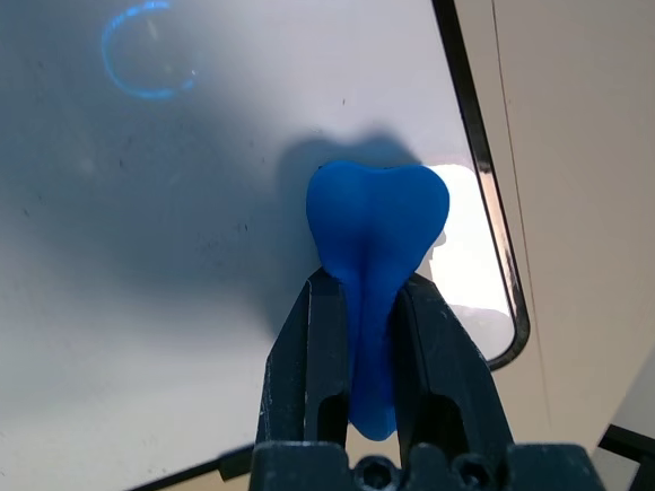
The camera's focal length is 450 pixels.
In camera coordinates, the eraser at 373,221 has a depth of 10.8 centimetres.
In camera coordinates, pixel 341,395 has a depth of 7.8 centimetres.
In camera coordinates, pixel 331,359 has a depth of 8.4 centimetres.
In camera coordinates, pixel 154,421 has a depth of 15.8 centimetres.
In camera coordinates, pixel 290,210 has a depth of 13.8 centimetres.
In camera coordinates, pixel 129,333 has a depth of 14.4 centimetres.
